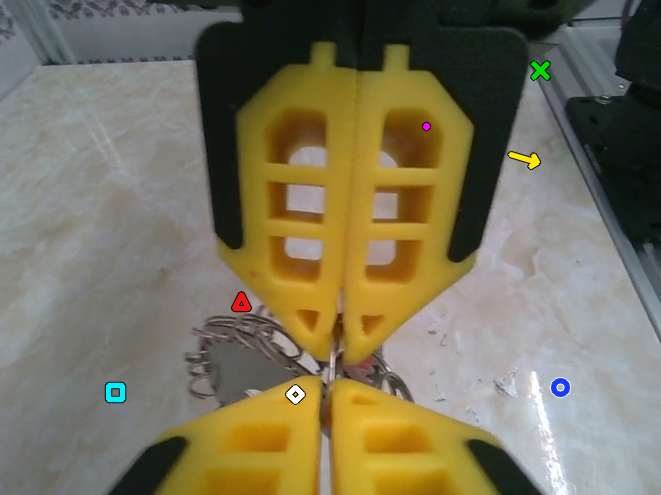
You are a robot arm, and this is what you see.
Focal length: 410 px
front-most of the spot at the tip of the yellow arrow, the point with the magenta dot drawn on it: The point with the magenta dot drawn on it.
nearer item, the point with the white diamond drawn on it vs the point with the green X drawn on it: The point with the white diamond drawn on it.
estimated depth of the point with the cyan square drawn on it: 27.1cm.
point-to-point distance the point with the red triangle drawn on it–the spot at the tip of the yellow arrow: 30.2cm.
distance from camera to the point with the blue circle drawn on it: 24.8cm.
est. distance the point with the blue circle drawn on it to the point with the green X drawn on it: 40.5cm.
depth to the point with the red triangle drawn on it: 31.0cm.
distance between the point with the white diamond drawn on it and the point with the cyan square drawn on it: 24.1cm.
